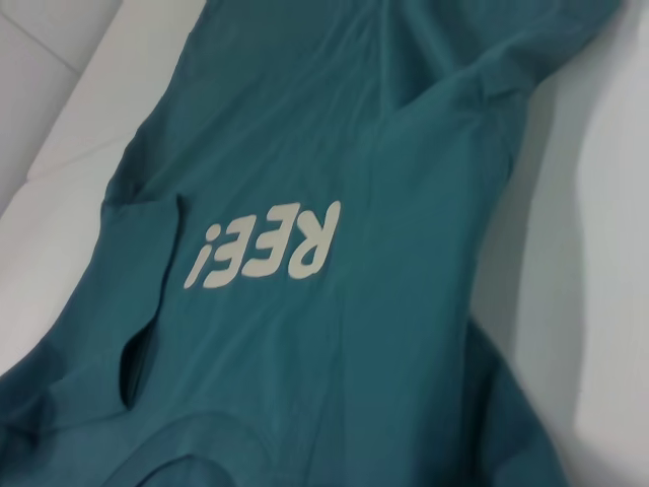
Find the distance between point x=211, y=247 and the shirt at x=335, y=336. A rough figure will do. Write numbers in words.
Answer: Sixteen centimetres.
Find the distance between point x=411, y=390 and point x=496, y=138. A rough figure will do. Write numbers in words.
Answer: Twelve centimetres.
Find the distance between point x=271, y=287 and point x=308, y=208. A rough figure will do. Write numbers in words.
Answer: Six centimetres.
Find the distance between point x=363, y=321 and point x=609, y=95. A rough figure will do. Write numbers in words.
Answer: Fifteen centimetres.
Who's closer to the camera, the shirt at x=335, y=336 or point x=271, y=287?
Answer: The shirt at x=335, y=336.
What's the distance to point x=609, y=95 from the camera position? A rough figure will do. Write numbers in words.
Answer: Twenty-eight centimetres.
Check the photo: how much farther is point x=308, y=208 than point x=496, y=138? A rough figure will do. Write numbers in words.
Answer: Ten centimetres.
